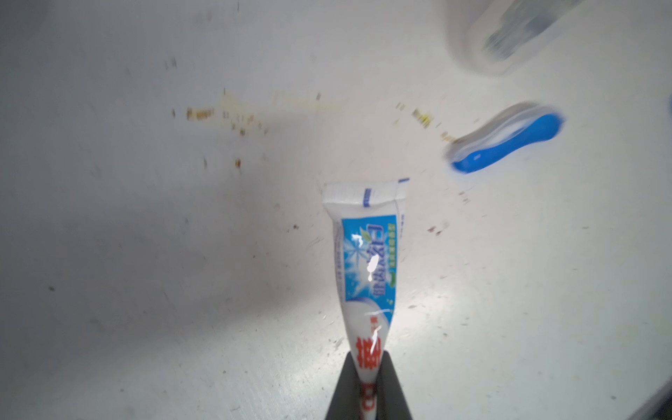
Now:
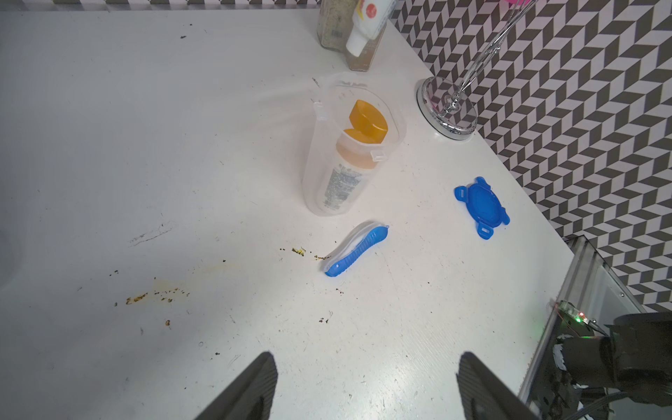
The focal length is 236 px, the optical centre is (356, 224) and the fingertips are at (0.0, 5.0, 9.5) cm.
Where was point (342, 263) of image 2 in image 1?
[484, 155]
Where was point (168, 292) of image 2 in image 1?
[241, 120]
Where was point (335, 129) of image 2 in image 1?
out of view
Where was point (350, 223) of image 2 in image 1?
[505, 96]
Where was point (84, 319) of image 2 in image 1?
[133, 120]
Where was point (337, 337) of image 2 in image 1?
[446, 259]
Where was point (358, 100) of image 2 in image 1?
out of view
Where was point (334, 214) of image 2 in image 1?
[487, 71]
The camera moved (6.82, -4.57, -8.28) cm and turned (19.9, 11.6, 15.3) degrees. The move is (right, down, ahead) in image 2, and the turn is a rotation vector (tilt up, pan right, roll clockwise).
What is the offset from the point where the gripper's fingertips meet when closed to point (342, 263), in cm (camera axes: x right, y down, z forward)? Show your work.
Match in image 1: (484, 155)
Lens distortion: small
Corrected for the turn = (484, 155) rotated by (-19.9, -11.6, -15.3) degrees = (414, 219)
Disparity in x = 414 - 342 = 72 px
Pixels from centre = 414 - 356 = 58 px
Depth = (focal length * move right - pixels from centre * move ahead) / disparity = (236 * 6.82 - 58 * (-8.28)) / 72 = (1609.52 - (-480.24)) / 72 = 2089.76 / 72 = 29.0 cm
Right of the camera ≈ -1.7 cm
Down from the camera ≈ 4.4 cm
Offset = (right, down, depth) - fingertips = (-1.7, 4.4, 29.0) - (0.0, 5.0, 9.5) = (-1.7, -0.6, 19.5) cm
Between the fingers? no
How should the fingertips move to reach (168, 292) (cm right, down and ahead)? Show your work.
Match in image 1: (241, 120)
Lens distortion: small, but non-square pixels can throw off triangulation
Estimated depth ≈ 22.0 cm
Right of the camera ≈ -17.7 cm
Down from the camera ≈ 5.9 cm
Offset = (right, down, depth) - fingertips = (-17.7, 5.9, 22.0) - (0.0, 5.0, 9.5) = (-17.7, 0.9, 12.5) cm
Between the fingers? no
